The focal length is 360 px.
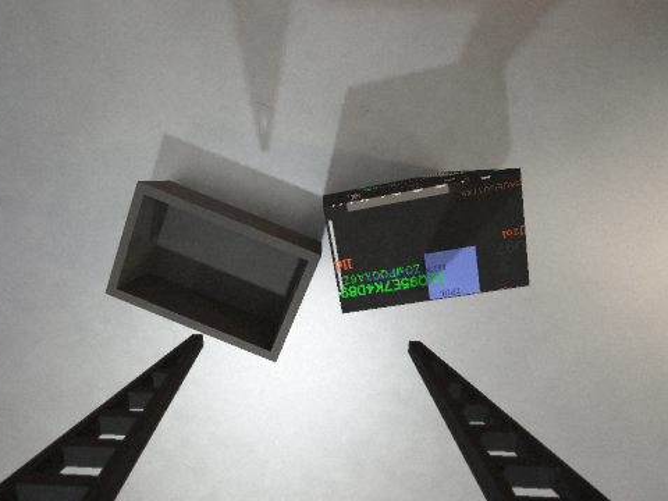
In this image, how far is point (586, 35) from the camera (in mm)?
220

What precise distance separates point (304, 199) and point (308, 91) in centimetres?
6.5

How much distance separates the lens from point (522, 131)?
0.752ft

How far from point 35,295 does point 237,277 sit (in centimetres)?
15.2

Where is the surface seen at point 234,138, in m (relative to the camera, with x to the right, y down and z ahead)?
(-0.064, -0.071, 0.223)

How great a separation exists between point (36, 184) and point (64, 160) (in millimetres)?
27

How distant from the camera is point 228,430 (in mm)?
264

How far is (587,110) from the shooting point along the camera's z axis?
22.8 cm

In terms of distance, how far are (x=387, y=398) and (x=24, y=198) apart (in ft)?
0.945

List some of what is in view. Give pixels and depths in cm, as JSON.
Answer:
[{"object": "tray", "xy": [212, 267], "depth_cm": 23.6}, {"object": "box", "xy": [427, 238], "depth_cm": 15.2}]

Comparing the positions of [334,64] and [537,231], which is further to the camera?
[537,231]

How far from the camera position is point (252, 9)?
0.686ft

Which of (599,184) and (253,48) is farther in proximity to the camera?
(599,184)

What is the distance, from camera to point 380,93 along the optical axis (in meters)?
0.222

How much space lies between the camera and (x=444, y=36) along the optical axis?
21.7 cm

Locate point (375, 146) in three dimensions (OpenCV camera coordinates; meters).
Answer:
(0.023, -0.064, 0.227)

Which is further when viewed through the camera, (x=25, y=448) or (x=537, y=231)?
(x=25, y=448)

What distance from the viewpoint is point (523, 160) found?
23.3 cm
